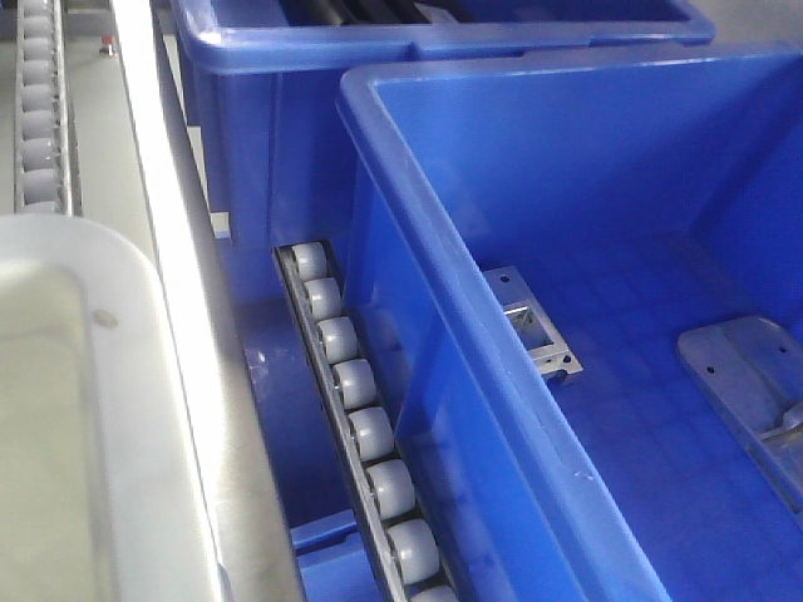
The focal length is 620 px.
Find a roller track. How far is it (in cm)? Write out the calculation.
Position in the image: (364, 427)
Opposite edges: (335, 437), (387, 417)
Size in the image = √((387 − 335)² + (437 − 417)²) = 56 px
Actual size ≈ 3.5 cm
Depth = focal length × actual size / size in the image = 620 × 3.5 / 56 = 38.8 cm
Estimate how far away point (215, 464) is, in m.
0.317
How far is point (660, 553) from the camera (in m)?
0.370
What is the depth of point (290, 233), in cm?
47.0
